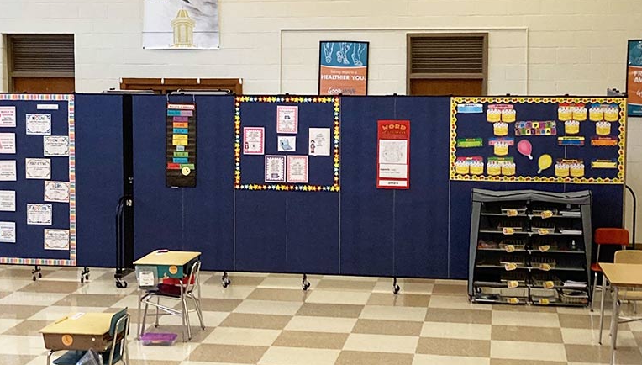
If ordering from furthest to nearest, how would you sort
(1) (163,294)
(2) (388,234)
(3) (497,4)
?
(3) (497,4) > (2) (388,234) > (1) (163,294)

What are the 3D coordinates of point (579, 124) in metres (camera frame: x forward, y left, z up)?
(9.29, -2.54, 0.57)

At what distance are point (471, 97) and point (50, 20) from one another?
6234mm

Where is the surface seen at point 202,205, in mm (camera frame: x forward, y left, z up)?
(9939, 1249, -244)

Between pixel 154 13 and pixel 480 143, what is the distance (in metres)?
5.21

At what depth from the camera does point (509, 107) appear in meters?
9.38

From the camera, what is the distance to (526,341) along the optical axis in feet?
25.5

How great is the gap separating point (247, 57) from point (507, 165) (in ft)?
14.1

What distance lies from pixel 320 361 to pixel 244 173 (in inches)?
124

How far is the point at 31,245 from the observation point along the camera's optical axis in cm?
1017

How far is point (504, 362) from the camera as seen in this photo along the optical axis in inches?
282

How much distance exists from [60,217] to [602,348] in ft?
18.8

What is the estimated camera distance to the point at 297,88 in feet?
40.1

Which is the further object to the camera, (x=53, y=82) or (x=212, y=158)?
(x=53, y=82)

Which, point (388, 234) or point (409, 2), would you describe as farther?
point (409, 2)

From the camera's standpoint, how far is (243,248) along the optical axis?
390 inches

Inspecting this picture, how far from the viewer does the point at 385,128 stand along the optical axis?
9612mm

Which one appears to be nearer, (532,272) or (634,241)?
(532,272)

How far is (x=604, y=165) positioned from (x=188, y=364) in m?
4.65

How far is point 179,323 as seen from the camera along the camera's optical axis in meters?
8.39

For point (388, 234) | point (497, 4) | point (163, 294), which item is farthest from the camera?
point (497, 4)

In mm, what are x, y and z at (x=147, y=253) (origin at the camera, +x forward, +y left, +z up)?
(10055, 1858, -760)

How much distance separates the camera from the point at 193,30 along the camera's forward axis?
1241 centimetres
